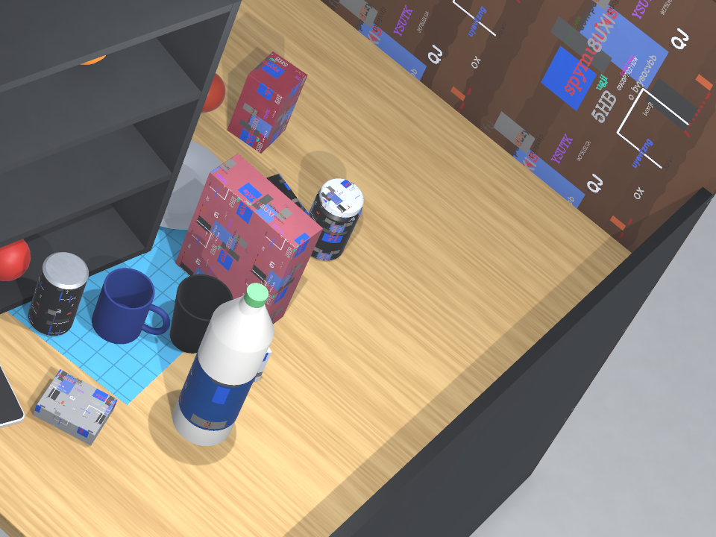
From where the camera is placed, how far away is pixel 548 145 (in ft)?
11.84

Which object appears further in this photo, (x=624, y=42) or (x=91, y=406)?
(x=624, y=42)

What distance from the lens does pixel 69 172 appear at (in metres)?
3.11

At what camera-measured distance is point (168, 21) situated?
284.7cm

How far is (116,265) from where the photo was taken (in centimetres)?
328.0

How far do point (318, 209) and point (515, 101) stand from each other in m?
0.46

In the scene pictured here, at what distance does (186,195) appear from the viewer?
11.157 feet

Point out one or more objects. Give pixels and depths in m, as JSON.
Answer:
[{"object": "can", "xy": [58, 294], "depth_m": 3.084}, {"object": "cup", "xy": [195, 309], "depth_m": 3.235}]

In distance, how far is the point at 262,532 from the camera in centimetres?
306.6

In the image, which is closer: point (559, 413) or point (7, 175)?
point (7, 175)

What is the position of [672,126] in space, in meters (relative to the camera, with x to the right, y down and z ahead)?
(0.492, -0.222, 3.426)

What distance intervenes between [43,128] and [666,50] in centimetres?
100.9

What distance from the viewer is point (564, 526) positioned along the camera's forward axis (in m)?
4.04

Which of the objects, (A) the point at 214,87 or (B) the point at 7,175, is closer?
(B) the point at 7,175

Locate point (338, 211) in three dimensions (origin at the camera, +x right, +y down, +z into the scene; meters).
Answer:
(-0.030, -0.086, 3.313)

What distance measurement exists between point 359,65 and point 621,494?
100.8 centimetres

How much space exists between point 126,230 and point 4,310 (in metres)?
0.25

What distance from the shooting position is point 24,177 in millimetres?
3079
